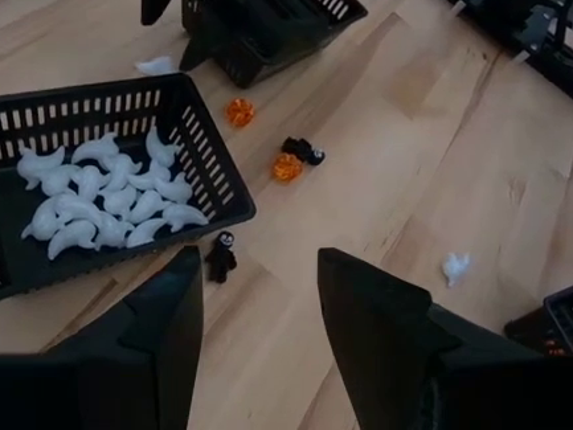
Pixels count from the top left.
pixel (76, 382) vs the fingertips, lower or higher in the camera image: Lower
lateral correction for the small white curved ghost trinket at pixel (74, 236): Left
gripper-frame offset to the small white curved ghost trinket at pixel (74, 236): Left: 10 centimeters, then down: 6 centimeters, then forward: 14 centimeters
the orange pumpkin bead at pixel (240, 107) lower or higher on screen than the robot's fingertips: Higher
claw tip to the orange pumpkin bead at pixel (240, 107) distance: 27 centimeters
